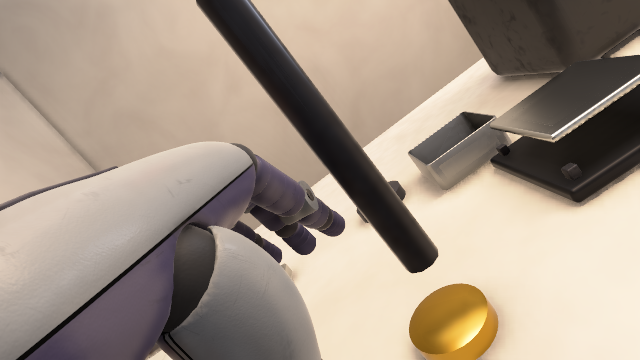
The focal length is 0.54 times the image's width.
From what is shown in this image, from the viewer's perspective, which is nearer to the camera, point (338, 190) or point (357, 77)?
point (338, 190)

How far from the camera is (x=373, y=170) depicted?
0.610 ft

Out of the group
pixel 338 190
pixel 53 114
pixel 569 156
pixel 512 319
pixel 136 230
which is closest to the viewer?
pixel 136 230

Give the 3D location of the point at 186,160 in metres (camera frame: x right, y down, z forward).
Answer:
(-0.037, -0.005, 0.098)

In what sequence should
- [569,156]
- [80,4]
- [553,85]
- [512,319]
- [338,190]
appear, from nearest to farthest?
[512,319]
[569,156]
[553,85]
[338,190]
[80,4]

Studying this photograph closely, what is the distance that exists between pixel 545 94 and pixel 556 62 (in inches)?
9.04

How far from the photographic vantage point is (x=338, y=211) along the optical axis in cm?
84.4

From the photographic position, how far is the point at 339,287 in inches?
21.39

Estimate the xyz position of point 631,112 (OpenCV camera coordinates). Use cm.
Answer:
(34.8, -7.5, 39.6)

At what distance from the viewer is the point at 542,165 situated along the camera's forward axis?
42.4 cm

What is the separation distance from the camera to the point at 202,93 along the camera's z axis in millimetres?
2041

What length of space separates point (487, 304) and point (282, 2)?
197.4 cm

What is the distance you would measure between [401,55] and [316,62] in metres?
0.48

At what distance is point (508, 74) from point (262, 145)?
5.006 feet

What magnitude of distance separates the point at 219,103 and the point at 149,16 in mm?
582

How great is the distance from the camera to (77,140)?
6.892 feet

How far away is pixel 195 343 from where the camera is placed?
7.6 cm

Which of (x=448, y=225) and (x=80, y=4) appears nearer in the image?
(x=448, y=225)

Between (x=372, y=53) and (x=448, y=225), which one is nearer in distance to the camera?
(x=448, y=225)

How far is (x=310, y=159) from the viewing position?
214.2 cm

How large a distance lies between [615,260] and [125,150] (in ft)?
7.61

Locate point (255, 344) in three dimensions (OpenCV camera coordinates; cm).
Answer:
(-1.5, 3.7, 8.0)

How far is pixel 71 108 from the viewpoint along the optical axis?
205.5 cm
